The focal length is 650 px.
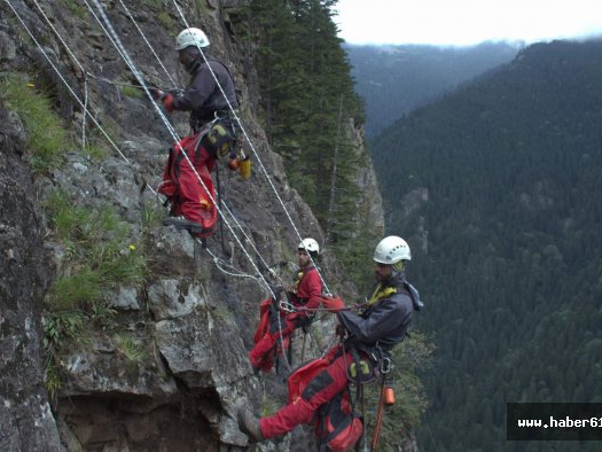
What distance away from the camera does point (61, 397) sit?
4.71 meters

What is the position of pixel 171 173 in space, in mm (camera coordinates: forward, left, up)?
(7049, 1427, 575)

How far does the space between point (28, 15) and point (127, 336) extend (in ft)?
13.9

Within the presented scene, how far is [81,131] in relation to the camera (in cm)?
723

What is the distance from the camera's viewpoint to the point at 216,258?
788 centimetres

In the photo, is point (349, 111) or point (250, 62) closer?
point (250, 62)

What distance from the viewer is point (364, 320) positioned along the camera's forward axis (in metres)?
5.86

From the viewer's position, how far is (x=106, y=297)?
5.21m

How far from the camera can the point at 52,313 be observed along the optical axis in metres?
4.74

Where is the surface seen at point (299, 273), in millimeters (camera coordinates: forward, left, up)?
(9150, 18, -674)

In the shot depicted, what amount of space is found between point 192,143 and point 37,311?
3.02m

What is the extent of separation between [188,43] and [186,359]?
340cm

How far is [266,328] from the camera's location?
8137 millimetres

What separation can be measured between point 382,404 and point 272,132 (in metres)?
21.1

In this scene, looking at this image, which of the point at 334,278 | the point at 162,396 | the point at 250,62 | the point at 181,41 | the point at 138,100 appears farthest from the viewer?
the point at 250,62

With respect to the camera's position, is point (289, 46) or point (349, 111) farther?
point (349, 111)

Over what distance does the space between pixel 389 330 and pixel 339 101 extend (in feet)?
81.8

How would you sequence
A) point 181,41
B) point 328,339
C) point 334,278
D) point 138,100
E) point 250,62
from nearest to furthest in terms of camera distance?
point 181,41, point 138,100, point 328,339, point 334,278, point 250,62

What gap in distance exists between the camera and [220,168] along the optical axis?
12510mm

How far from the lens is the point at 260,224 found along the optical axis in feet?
39.9

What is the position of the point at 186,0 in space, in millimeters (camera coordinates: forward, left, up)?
(14424, 2582, 5073)

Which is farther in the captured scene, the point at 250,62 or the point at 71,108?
the point at 250,62

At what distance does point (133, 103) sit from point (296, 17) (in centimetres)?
2349
